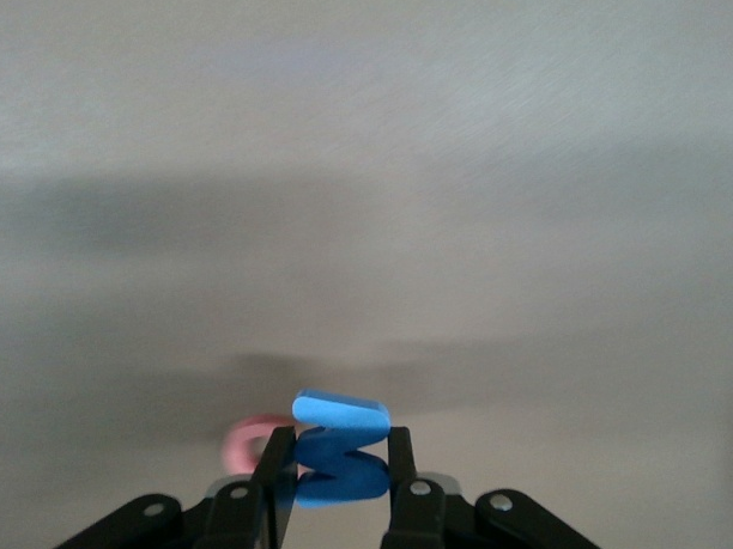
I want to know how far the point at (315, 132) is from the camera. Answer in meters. 0.184 meters
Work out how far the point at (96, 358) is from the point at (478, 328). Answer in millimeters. 168 millimeters
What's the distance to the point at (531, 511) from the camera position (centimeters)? 10.3 centimeters
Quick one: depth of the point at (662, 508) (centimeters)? 24.8 centimeters
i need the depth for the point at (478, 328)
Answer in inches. 8.3 inches
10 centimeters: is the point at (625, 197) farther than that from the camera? yes
